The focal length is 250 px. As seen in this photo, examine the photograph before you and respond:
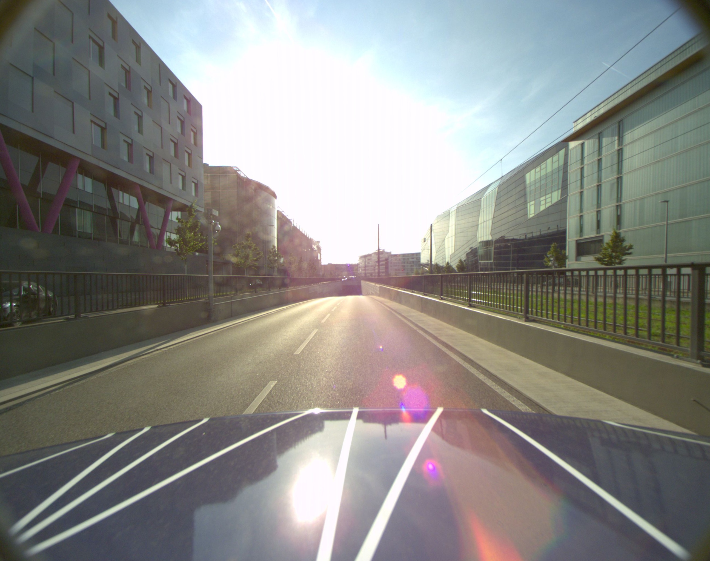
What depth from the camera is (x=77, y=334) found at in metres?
5.28

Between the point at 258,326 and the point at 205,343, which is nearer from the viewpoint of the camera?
the point at 205,343

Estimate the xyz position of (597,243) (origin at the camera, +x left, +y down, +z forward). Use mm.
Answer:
(-34545, -5651, 35666)

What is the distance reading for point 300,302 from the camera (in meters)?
24.2

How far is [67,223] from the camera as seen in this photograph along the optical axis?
21747 millimetres

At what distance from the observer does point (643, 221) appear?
2977cm

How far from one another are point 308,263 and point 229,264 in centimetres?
2287

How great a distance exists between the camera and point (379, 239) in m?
39.0

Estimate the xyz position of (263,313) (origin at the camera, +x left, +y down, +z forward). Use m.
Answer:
(5.36, 1.76, 14.46)

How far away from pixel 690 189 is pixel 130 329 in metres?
45.8

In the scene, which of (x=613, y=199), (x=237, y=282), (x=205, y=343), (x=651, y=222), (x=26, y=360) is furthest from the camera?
(x=613, y=199)

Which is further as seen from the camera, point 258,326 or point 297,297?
point 297,297

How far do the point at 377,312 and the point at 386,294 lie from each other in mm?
11430

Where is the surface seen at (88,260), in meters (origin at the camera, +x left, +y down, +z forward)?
(23.45, -1.99, 21.86)

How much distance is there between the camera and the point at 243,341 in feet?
24.4

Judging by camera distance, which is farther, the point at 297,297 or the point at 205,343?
the point at 297,297

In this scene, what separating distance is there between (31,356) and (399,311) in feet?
40.2

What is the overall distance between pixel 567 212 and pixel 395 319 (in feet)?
150

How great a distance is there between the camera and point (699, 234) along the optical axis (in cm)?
2496

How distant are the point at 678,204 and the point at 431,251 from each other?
26.0 m

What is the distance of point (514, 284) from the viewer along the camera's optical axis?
5.25 m

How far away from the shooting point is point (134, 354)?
20.3 feet

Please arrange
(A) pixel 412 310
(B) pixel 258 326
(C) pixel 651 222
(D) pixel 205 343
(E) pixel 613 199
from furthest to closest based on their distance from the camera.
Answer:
(E) pixel 613 199
(C) pixel 651 222
(A) pixel 412 310
(B) pixel 258 326
(D) pixel 205 343
